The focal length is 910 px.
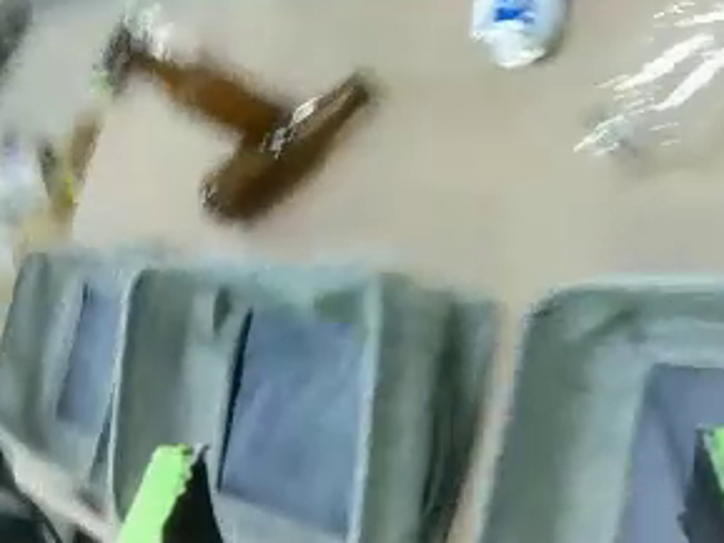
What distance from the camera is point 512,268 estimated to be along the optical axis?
1.992 feet

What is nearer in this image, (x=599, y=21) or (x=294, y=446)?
(x=599, y=21)

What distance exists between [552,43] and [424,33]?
144 millimetres

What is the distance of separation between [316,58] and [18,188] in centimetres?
245.6

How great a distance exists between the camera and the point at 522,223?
611 mm

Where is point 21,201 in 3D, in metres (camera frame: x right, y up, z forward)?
(-1.201, 0.231, 3.029)

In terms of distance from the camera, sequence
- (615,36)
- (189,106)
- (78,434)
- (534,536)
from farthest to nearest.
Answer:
(78,434), (189,106), (615,36), (534,536)

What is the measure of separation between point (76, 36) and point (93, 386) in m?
3.37

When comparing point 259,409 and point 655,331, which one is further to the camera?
point 259,409

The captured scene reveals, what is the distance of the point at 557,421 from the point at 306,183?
1.203ft

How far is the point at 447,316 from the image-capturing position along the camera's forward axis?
0.60 m

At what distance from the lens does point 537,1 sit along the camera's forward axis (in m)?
0.61

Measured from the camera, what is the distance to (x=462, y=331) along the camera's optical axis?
0.61 metres

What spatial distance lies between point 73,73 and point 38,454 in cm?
327.5

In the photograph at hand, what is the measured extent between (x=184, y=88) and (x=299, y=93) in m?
0.13

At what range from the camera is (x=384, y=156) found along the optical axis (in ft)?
2.40

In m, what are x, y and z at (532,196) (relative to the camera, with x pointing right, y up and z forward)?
(0.117, 0.051, 0.613)

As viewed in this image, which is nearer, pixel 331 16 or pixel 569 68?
pixel 569 68

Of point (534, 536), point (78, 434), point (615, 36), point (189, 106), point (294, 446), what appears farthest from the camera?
point (78, 434)

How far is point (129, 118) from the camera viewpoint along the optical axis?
109.1 centimetres

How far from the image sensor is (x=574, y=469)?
50.8 centimetres

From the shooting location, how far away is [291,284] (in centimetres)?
60.9

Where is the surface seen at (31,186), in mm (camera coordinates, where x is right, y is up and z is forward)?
(-1146, 279, 2983)
